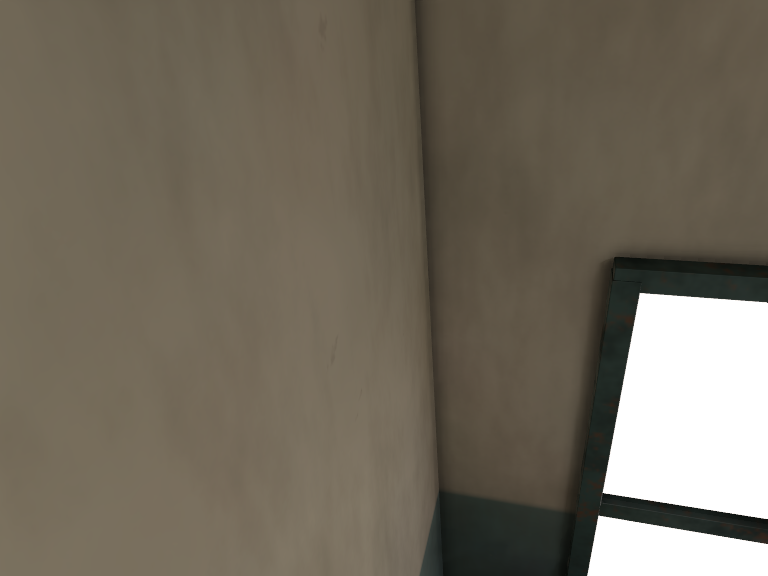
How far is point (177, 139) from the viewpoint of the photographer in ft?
1.098

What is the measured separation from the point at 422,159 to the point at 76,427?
2.486 feet

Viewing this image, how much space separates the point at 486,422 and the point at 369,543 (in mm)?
491

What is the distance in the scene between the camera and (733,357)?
3.251 feet

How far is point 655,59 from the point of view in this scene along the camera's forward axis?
0.789 meters

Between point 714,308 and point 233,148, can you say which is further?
point 714,308

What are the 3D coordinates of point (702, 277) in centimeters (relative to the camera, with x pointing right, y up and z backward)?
(48.5, 1.6, -90.0)

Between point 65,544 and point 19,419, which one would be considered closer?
point 19,419

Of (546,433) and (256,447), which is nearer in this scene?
(256,447)

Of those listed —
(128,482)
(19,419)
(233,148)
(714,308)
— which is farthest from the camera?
(714,308)

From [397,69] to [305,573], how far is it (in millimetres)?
603

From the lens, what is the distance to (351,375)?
0.680 meters

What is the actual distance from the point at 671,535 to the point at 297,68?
1261mm

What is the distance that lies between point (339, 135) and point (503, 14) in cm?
37.8

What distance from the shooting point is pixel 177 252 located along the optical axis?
343mm

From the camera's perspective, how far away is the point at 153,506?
1.114 feet

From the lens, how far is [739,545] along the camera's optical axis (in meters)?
1.229

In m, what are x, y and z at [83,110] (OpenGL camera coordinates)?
(-0.136, 0.080, -0.267)

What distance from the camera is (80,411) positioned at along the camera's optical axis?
0.917 feet

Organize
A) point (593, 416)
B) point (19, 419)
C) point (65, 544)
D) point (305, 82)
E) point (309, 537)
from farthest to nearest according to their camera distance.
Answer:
point (593, 416) → point (309, 537) → point (305, 82) → point (65, 544) → point (19, 419)

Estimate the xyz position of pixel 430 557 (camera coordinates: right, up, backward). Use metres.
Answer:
(0.107, -0.620, -1.360)

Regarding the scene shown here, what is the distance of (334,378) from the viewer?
62.4 centimetres

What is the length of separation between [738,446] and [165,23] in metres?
1.174
